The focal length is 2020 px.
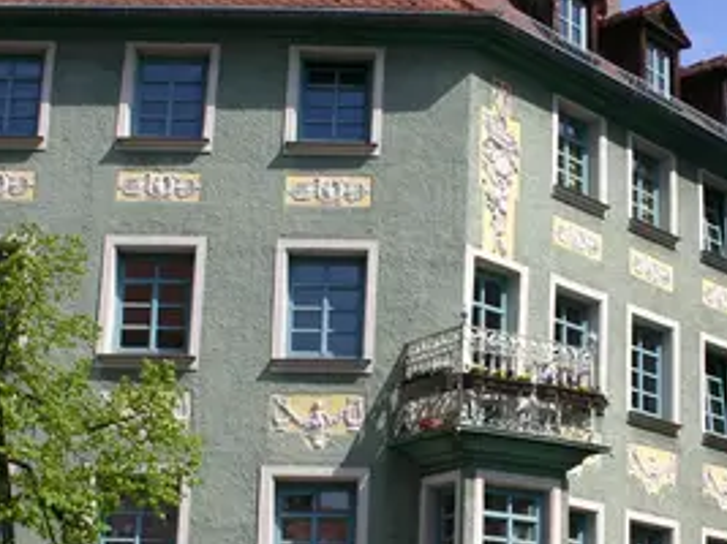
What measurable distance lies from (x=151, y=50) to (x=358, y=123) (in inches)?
102

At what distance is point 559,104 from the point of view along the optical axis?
25181 millimetres

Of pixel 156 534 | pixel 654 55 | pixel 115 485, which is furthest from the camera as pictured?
pixel 654 55

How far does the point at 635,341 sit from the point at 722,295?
2.07m

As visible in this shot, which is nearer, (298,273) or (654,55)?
(298,273)

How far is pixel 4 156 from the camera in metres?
23.7

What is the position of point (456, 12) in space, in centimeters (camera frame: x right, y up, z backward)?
(108, 306, -2363)

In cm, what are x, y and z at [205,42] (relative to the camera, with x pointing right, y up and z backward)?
(-185, 271, -2386)

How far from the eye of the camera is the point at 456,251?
23.0 meters

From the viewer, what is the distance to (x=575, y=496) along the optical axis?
77.3ft

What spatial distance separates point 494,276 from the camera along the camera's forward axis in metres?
23.8

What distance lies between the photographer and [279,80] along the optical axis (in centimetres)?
2377

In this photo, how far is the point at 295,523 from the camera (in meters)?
22.4

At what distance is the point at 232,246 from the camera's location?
23077 millimetres

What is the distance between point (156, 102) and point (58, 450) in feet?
22.1

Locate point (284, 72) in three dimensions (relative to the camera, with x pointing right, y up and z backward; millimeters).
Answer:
(-925, 2351, -23778)

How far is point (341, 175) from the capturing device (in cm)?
2338

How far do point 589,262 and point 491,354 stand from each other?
2.90 meters

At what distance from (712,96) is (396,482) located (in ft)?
31.2

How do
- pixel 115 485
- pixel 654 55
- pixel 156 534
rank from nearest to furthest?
pixel 115 485, pixel 156 534, pixel 654 55

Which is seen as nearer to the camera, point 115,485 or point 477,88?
point 115,485

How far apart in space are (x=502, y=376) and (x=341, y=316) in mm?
2098
